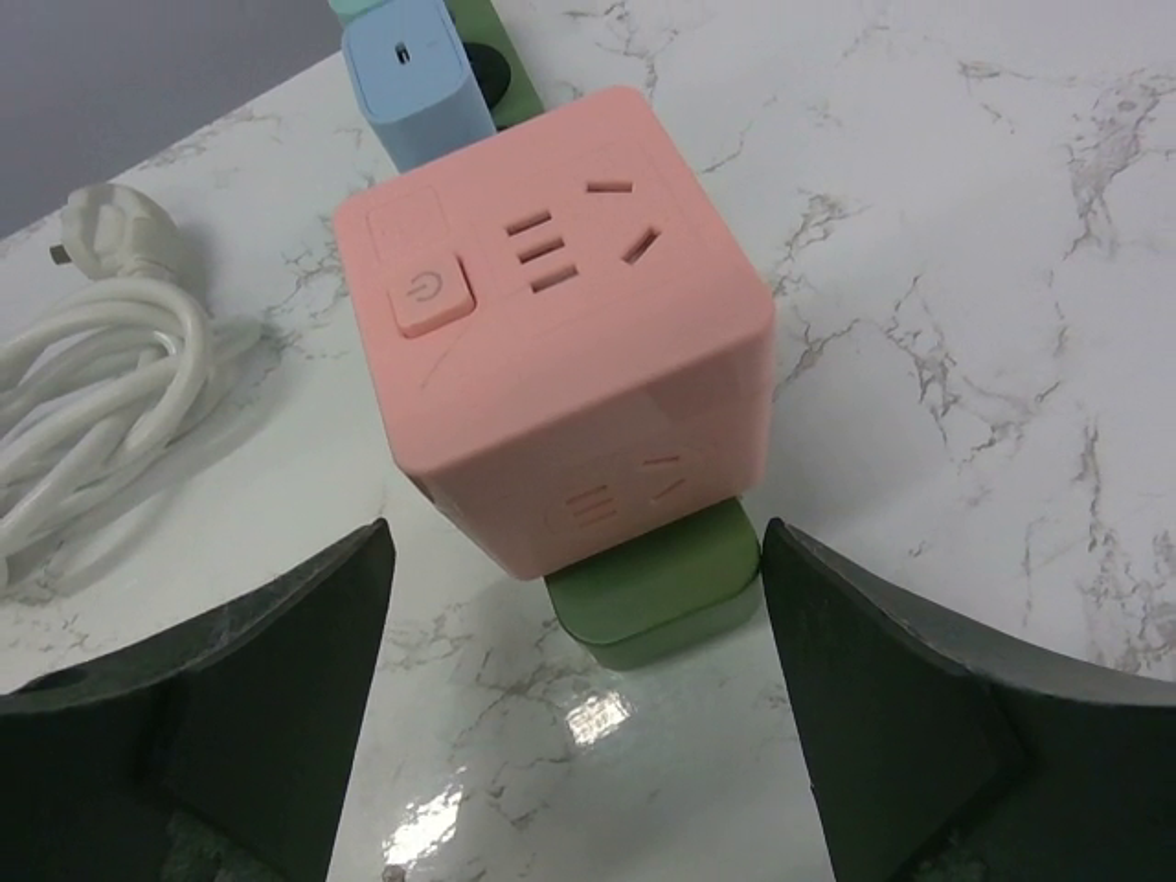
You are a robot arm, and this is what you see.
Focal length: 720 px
If the gripper traveled in a straight line from the camera to each object, which trip would be longer, the light blue charger near column 414, row 83 or the pink plug near column 565, row 313?
the light blue charger
Suppose a lens blur is added that grows stronger with distance from the camera. Which of the pink plug near column 565, row 313 or the light blue charger near column 414, row 83 would be less blurred?
the pink plug
Scanning this photo from top to bottom, which do you reach first, the pink plug near column 565, row 313 or the light blue charger near column 414, row 83?
the light blue charger
